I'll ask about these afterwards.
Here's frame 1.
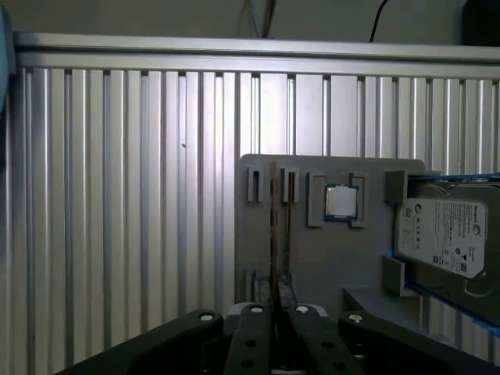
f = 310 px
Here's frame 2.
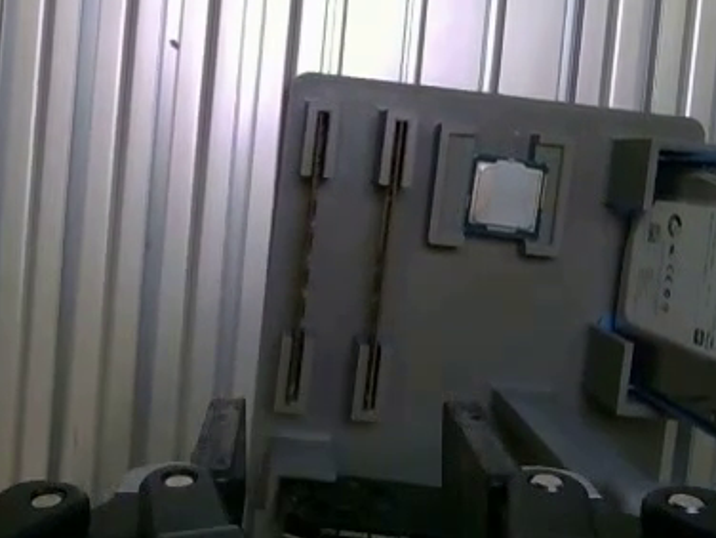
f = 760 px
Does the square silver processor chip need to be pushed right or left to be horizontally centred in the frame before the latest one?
left
